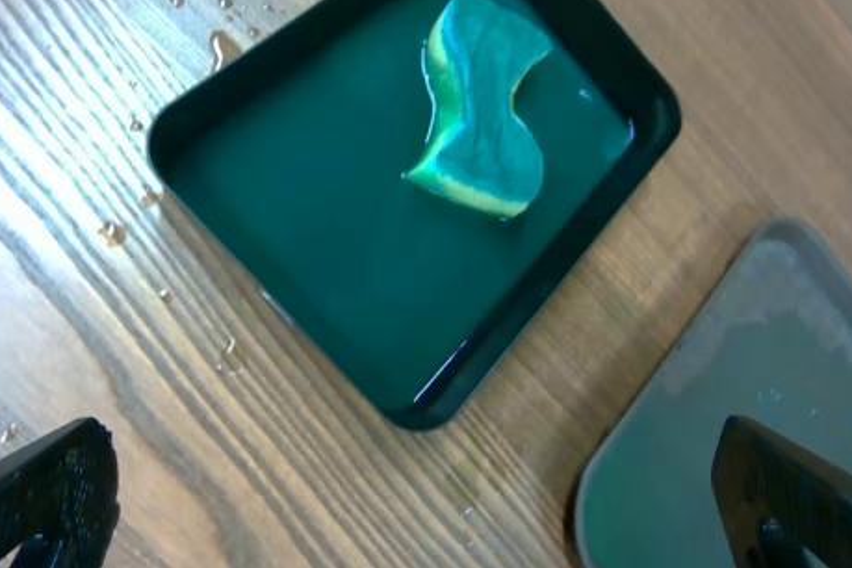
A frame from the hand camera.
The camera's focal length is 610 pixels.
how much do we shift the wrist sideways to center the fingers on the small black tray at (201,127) Left by 10.2 centimetres.
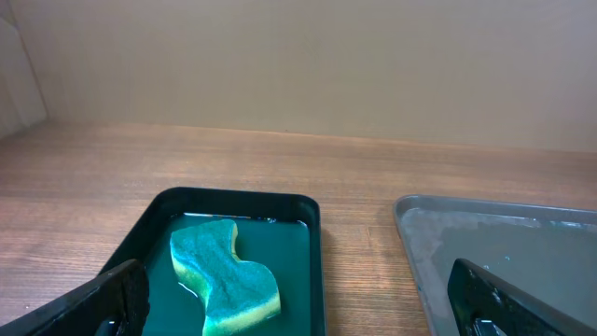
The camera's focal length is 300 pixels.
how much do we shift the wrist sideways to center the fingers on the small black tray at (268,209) Left by 3.7 centimetres.
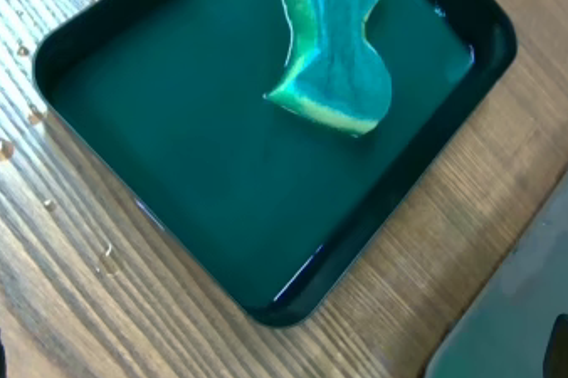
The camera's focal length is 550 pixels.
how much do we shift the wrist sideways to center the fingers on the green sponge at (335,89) Right by 3.4 centimetres.
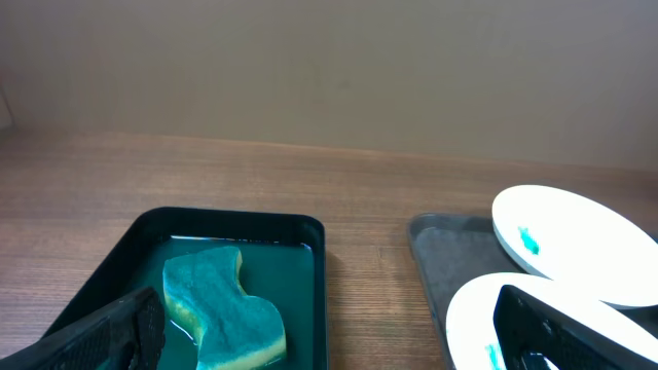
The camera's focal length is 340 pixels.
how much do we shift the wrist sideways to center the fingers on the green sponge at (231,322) Left by 7.2 centimetres.
